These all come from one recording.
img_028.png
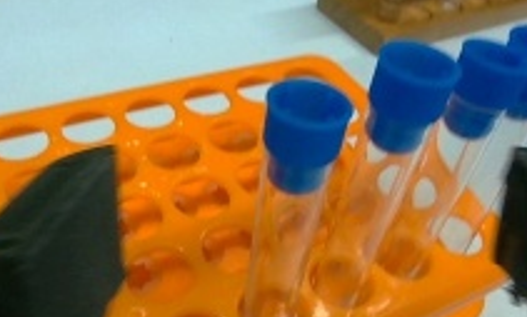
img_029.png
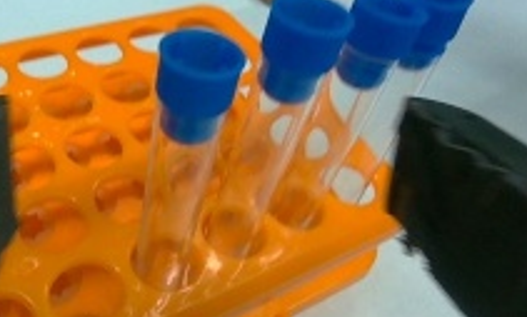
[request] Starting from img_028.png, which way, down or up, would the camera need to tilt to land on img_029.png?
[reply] Down
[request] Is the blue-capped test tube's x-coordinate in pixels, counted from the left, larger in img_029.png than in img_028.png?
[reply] No
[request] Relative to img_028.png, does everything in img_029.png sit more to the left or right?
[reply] Left
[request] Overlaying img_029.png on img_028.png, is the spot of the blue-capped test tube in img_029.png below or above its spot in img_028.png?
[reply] Above
